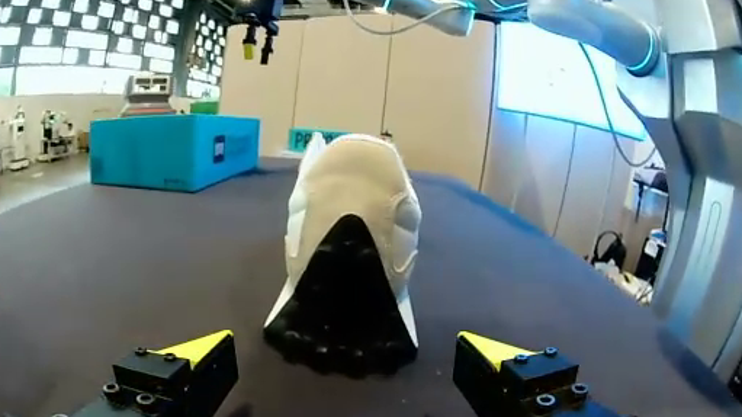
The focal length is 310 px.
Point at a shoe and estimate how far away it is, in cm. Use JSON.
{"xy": [347, 249], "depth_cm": 14.0}
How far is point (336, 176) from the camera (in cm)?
14.4
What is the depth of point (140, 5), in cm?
422.9
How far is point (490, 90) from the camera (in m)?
1.95
